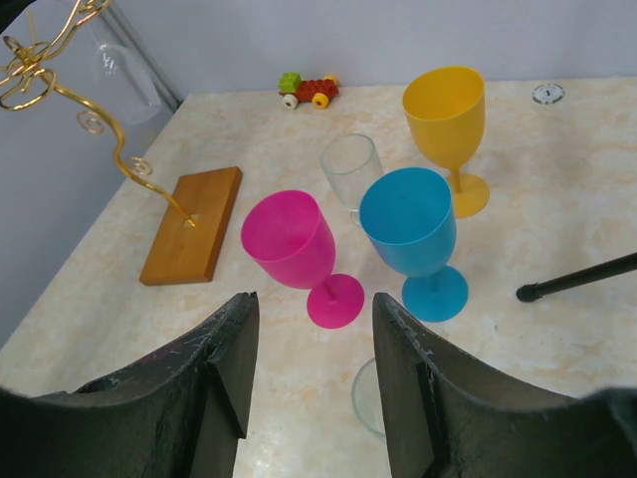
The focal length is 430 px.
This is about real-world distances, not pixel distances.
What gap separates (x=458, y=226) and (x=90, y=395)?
517 millimetres

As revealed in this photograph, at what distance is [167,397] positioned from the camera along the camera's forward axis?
65 millimetres

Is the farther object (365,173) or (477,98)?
(365,173)

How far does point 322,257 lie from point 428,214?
0.111 m

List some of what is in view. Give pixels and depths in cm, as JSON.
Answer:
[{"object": "rack", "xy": [31, 70], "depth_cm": 45.0}]

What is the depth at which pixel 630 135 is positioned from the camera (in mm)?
522

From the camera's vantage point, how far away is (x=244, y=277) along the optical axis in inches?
23.90

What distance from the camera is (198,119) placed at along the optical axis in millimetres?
896

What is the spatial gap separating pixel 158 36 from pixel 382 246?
750 mm

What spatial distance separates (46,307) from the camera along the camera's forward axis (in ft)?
2.368

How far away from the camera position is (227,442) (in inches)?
3.98

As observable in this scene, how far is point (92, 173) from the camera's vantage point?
865 millimetres

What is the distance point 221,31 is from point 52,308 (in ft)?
1.865

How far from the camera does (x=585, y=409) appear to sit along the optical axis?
3.5cm

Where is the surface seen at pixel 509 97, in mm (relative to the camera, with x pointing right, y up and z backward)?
(281, 209, -629)

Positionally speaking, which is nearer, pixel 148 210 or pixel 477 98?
pixel 477 98

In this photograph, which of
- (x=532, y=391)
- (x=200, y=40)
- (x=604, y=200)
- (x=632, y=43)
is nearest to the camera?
(x=532, y=391)

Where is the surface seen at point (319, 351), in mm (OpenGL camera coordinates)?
(2, -131, -503)
